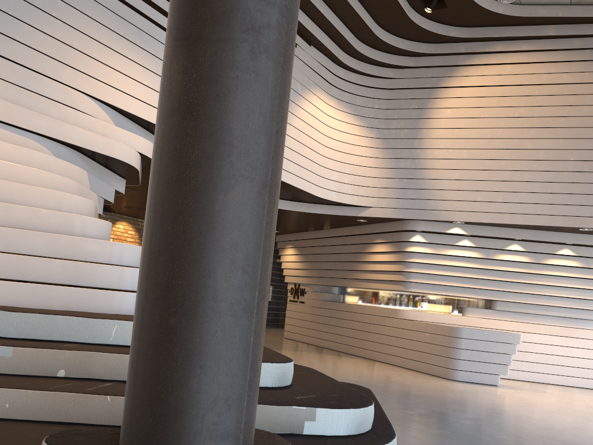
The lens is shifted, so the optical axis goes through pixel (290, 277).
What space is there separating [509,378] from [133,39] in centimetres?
835

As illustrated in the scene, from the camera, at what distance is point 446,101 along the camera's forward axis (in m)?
8.93

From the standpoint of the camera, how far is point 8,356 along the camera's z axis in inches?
114

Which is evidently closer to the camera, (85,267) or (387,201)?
(85,267)

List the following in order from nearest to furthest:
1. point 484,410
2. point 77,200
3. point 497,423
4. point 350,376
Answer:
point 77,200
point 497,423
point 484,410
point 350,376

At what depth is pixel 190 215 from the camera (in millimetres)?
1309

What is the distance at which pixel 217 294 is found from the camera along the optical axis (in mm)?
1312

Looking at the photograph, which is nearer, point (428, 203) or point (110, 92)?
point (110, 92)

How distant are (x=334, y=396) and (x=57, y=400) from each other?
165 cm

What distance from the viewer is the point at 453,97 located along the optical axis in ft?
29.2

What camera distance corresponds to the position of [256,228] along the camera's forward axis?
137 cm

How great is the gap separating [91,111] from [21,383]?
3146 mm

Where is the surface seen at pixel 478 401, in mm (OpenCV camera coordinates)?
(2516, 1659, 6830)

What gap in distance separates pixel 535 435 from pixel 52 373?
461 cm

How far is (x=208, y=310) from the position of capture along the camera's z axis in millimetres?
1305

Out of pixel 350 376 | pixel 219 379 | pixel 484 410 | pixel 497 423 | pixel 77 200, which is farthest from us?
pixel 350 376

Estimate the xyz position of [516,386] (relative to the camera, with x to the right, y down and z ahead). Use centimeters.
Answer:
(383, 185, 868)

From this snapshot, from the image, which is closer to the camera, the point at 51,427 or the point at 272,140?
the point at 272,140

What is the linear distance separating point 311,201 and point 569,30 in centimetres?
497

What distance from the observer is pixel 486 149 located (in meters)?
8.70

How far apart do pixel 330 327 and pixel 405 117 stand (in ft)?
15.9

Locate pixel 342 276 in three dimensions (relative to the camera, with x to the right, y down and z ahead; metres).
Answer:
(1.15, -0.02, 11.29)

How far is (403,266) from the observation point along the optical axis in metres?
9.59
